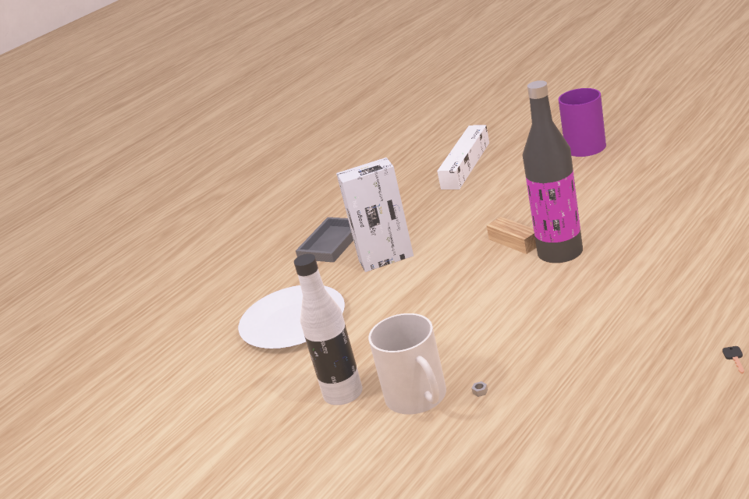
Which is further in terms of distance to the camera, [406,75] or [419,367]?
[406,75]

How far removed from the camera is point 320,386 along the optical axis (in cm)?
143.0

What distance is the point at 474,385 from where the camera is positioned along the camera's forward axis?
1.383 metres

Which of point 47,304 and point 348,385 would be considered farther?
point 47,304

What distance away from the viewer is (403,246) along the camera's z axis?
1730 mm

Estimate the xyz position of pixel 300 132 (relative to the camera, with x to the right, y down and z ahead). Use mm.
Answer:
(-176, -278, 2351)

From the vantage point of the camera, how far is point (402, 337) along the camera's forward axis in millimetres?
1414

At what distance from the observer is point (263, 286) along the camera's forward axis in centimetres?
176.5

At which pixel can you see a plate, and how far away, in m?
(278,319), 1.653 m

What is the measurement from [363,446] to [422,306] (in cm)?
32.8

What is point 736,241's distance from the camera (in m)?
1.571

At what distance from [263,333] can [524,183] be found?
0.602m

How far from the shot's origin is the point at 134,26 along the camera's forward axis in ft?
11.659

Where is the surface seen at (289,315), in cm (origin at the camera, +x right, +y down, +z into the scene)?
(-14.2, 11.1, 165.5)

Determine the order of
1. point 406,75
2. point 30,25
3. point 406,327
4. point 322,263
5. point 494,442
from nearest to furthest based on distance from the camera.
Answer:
point 494,442, point 406,327, point 322,263, point 406,75, point 30,25

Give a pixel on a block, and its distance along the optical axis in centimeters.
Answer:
(512,235), 167.8 centimeters

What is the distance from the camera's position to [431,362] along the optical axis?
1350 mm

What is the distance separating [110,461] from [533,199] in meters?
0.762

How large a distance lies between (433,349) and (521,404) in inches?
5.54
